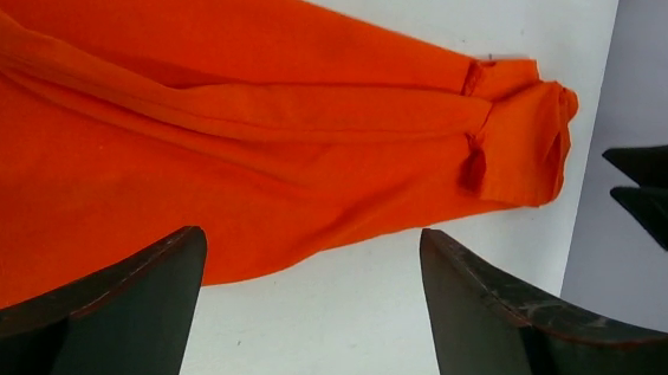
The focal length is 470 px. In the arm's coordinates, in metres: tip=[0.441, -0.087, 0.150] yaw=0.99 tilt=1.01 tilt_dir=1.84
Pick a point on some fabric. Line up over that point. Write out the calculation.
Fabric: at (148, 94)
Where the gripper would land: (141, 186)
Error right in the picture ≈ 0.005 m
Error up in the picture ≈ 0.047 m
Picture right, in the arm's axes = (cos(yaw), sin(yaw)) = (cos(0.99), sin(0.99)) = (0.549, 0.836)
Picture up, in the arm's axes = (-sin(yaw), cos(yaw)) = (-0.836, 0.549)
Move = error right × picture right + error up × picture up = 0.005 × (0.549, 0.836) + 0.047 × (-0.836, 0.549) = (-0.037, 0.030) m
Target = tip + move = (0.441, -0.087) + (-0.037, 0.030) = (0.404, -0.057) m
Distance to move = √((-0.037)² + 0.030²) = 0.048 m
Lined up already (within 0.02 m)? 0.048 ≥ 0.02, so no
